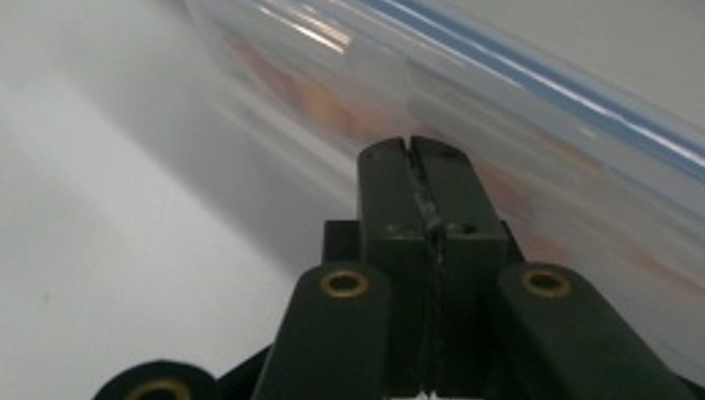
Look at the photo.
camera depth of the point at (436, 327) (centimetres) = 8.1
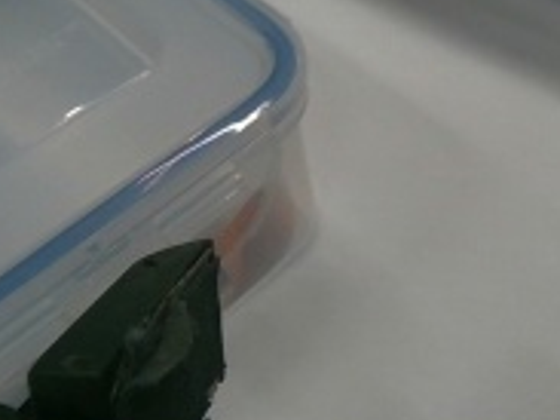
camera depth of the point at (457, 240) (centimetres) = 19.3
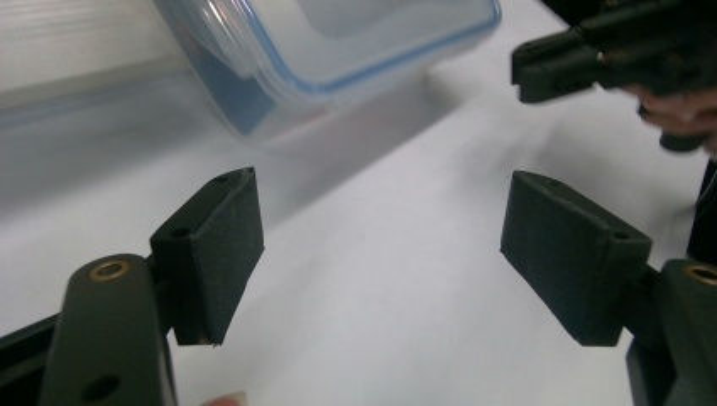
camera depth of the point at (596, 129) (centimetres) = 37.3
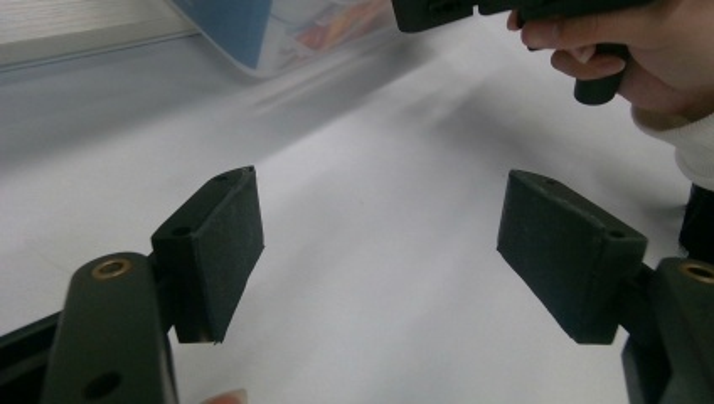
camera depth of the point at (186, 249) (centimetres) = 7.0
